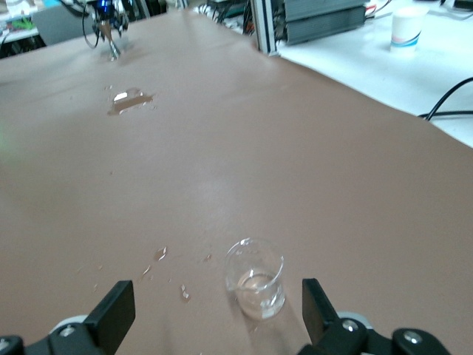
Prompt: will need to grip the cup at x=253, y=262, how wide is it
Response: ~2.2 inches.

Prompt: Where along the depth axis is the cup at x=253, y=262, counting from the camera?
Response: ~12.1 inches.

